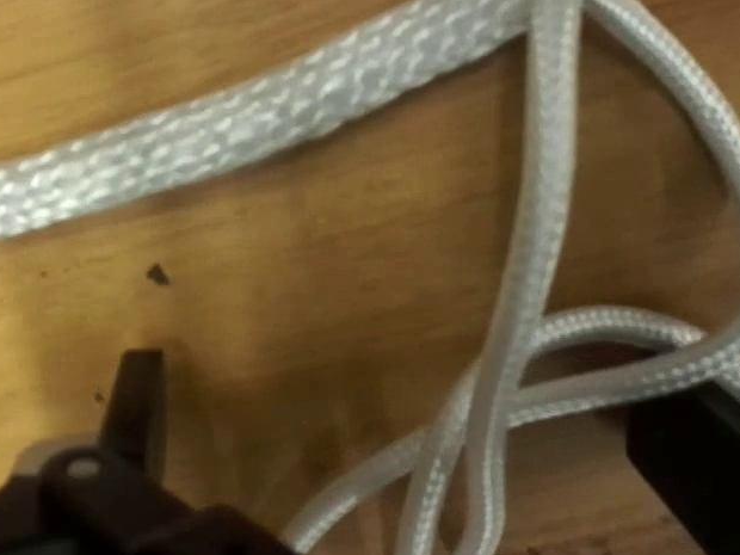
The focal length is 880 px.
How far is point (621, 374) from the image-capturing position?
16.4 cm

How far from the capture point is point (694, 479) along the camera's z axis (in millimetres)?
149

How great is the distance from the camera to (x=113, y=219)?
158 millimetres

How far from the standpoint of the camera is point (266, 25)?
5.90 inches

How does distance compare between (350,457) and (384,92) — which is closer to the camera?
(384,92)

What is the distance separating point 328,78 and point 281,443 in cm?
7.2

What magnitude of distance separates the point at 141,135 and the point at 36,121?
0.024 m

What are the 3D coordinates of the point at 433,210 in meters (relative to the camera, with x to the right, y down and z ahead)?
(0.011, -0.012, 0.160)

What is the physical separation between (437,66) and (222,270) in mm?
53

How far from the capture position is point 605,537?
0.180m

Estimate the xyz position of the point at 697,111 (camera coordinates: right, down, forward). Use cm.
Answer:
(5.4, -2.8, 15.6)

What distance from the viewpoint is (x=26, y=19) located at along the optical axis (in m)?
0.147

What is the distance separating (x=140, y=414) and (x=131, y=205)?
46 millimetres

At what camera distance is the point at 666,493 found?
15.8 cm

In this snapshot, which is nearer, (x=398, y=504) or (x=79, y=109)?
(x=79, y=109)

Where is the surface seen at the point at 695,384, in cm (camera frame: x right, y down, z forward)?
(5.2, 1.8, 15.3)

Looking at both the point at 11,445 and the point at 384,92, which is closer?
the point at 384,92

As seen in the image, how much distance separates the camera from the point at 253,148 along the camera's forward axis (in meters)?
0.145

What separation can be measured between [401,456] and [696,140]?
77 mm

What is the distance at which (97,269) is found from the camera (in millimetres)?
160

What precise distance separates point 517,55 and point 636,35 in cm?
1.9
